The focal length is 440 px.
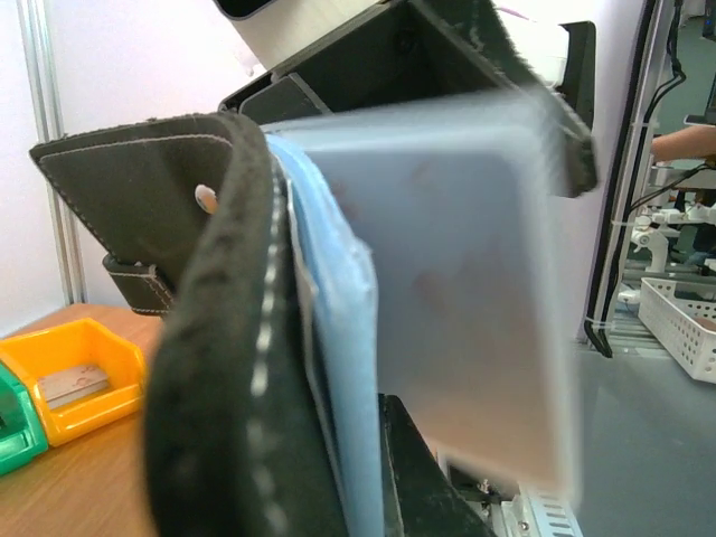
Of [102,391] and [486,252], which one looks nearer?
[486,252]

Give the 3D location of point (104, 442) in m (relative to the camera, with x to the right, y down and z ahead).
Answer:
(-0.284, 0.202, 0.493)

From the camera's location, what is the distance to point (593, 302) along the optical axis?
0.76 meters

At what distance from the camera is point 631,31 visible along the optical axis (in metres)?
0.65

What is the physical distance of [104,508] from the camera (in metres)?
0.41

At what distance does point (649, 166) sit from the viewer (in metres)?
0.68

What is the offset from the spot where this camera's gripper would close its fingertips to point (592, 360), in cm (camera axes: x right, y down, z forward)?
(39.2, 12.4, 62.3)

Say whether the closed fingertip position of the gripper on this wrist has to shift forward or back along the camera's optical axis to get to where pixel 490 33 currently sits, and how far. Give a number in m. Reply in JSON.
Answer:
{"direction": "forward", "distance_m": 0.018}

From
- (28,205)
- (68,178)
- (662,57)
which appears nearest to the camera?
(68,178)

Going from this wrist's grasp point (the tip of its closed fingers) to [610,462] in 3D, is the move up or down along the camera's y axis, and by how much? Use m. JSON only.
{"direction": "down", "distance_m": 0.190}

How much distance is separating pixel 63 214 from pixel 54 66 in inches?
10.43

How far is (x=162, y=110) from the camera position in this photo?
2.531 feet

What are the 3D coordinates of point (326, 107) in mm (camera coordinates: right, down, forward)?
(-9, -50, 138)

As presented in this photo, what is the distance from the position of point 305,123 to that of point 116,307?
0.87 m

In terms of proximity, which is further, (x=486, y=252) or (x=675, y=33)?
(x=675, y=33)

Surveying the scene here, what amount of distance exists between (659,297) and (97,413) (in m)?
0.91

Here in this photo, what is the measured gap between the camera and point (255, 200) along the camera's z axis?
0.201 feet

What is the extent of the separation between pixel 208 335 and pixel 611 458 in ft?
1.94

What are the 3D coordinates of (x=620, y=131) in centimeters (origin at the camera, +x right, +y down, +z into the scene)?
(41.9, -21.1, 68.4)

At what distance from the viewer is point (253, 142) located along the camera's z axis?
7.2cm

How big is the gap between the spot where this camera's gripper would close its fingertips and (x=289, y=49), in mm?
119

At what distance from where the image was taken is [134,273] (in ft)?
0.37

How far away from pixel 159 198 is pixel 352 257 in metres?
0.06

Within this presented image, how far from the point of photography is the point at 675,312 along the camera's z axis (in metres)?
0.74

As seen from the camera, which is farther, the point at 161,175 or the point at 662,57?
the point at 662,57

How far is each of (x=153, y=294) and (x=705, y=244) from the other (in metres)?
1.45

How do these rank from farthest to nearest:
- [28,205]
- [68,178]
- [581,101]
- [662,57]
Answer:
[28,205]
[662,57]
[581,101]
[68,178]
